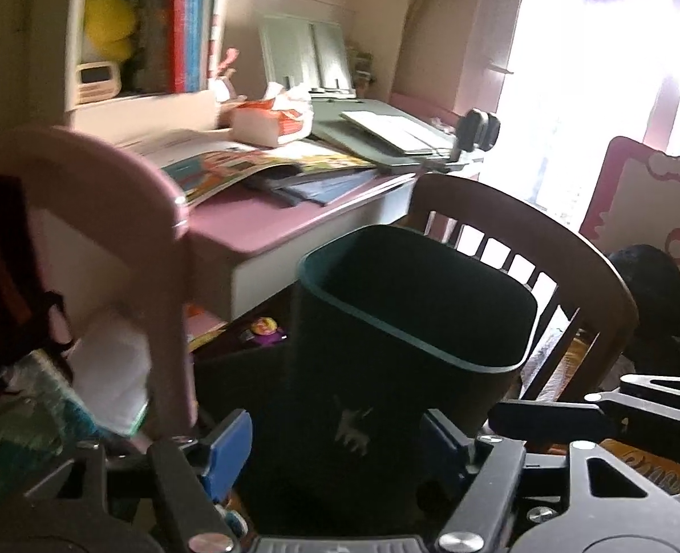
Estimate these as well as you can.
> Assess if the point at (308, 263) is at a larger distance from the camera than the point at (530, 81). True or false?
false
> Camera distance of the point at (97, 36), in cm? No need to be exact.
51 cm
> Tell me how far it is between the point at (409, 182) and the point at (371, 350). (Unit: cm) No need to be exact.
47 cm
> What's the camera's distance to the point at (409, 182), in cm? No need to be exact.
74 cm
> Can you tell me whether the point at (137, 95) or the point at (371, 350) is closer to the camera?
the point at (371, 350)
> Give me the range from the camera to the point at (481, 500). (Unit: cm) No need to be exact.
7 cm
